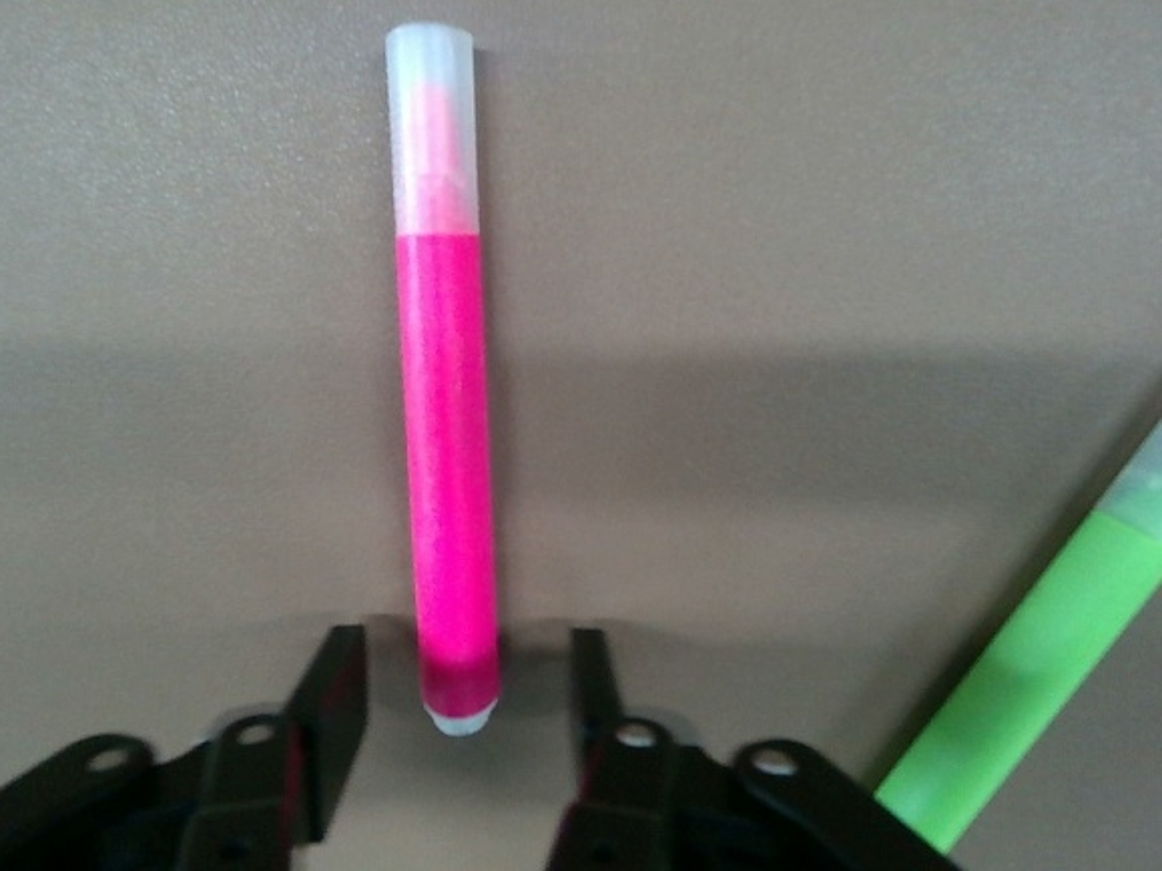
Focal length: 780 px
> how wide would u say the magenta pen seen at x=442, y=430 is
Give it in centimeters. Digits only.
1.6
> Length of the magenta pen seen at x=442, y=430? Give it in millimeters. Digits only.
134
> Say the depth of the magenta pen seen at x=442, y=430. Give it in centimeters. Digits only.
14.2
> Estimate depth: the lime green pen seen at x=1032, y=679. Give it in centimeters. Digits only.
14.8
